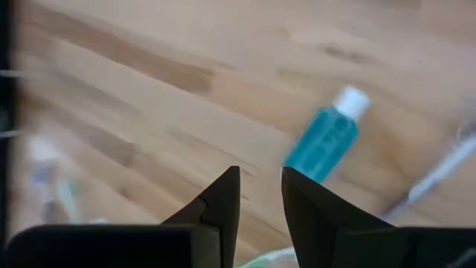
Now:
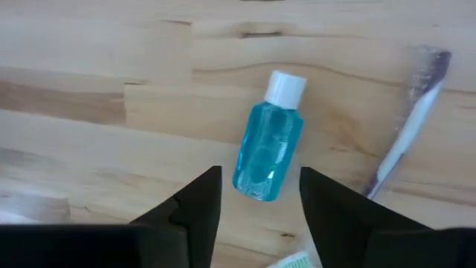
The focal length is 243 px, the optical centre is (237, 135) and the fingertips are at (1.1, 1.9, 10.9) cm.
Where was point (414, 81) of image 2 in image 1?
[463, 123]
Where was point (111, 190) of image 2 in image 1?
[175, 147]
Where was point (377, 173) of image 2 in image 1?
[409, 192]
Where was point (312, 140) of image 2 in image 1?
[361, 150]
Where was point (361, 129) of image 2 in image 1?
[406, 151]
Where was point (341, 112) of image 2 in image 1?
[392, 133]
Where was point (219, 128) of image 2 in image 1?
[286, 120]
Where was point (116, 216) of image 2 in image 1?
[173, 170]
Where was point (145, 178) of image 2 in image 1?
[209, 146]
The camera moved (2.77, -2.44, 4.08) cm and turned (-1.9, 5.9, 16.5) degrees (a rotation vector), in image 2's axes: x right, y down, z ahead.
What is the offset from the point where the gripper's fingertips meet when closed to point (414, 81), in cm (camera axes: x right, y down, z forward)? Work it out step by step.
In image 1: (463, 123)
Lens distortion: small
Without the rotation = (463, 123) rotated by (1.9, -5.9, -16.5) degrees = (409, 61)
Parallax in y = 61 − 81 = -20 px
Pixels from centre = 61 − 135 = -74 px
Depth = (focal length × move down − pixels from centre × move ahead) / parallax = (243 × (-2.44) − (-74) × 4.08) / (-20) = (-592.92 − (-301.92)) / (-20) = -291 / (-20) = 14.6 cm
Right of the camera ≈ 10.8 cm
Down from the camera ≈ -3.3 cm
From the fingertips = (right, down, depth) − fingertips = (10.8, -3.3, 14.6) − (1.1, 1.9, 10.9) = (9.7, -5.2, 3.7) cm
Between the fingers? no
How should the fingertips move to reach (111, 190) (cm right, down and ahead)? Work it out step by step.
In image 1: (175, 147)
Lens distortion: small
Without the rotation = (175, 147) rotated by (1.9, -5.9, -16.5) degrees = (153, 161)
Parallax in x = 153 − 111 = 42 px
Pixels from centre = 153 − 237 = -84 px
Depth = (focal length × move right − pixels from centre × move ahead) / parallax = (243 × 2.77 − (-84) × 4.08) / 42 = (673.11 − (-342.72)) / 42 = 1015.83 / 42 = 24.2 cm
Right of the camera ≈ -12.7 cm
Down from the camera ≈ 5.5 cm
From the fingertips = (right, down, depth) − fingertips = (-12.7, 5.5, 24.2) − (1.1, 1.9, 10.9) = (-13.8, 3.6, 13.3) cm
Between the fingers? no
